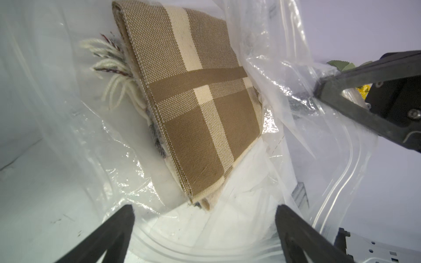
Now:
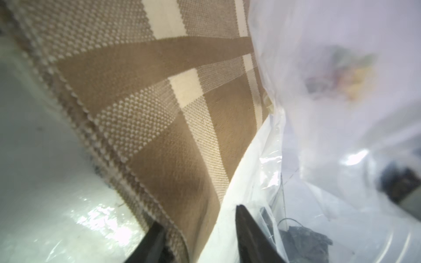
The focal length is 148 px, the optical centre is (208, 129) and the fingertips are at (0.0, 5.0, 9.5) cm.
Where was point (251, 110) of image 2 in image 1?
[252, 114]
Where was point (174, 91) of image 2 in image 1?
[196, 95]
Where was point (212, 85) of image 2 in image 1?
[219, 94]
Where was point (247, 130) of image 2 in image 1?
[249, 128]
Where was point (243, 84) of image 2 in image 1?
[244, 96]
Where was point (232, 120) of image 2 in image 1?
[235, 118]
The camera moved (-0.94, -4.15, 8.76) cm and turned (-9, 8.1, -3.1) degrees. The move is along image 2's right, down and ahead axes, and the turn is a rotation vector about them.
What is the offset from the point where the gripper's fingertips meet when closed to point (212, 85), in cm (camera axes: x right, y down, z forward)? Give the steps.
Same point in image 1: (219, 94)
Lens distortion: small, but non-square pixels can throw off triangulation
Depth by eye ≈ 13.9 cm
Right of the camera ≈ 0.4 cm
Down from the camera ≈ -3.9 cm
Offset = (right, down, depth) - fingertips = (0.4, -3.9, 13.9) - (0.0, 5.0, 9.5) = (0.4, -8.9, 4.4) cm
Between the fingers? no
